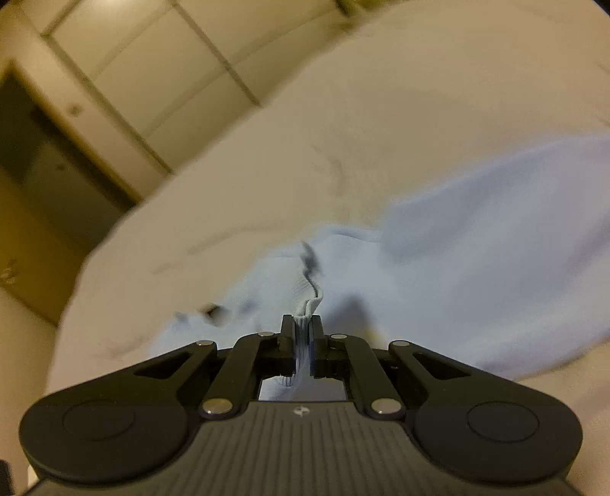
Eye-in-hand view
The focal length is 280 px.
What's the depth to the point at (x=316, y=13), in meters? Leave out the unit.
1.359
What's the depth to the point at (x=67, y=317), in meters? Leave out the unit.
0.863
The point at (x=160, y=173) vs the point at (x=328, y=142), which is nearer the lens?
point at (x=328, y=142)
I'd like the distance from the camera to the point at (x=436, y=337). I need it in meters. Leave out the unit.
0.185
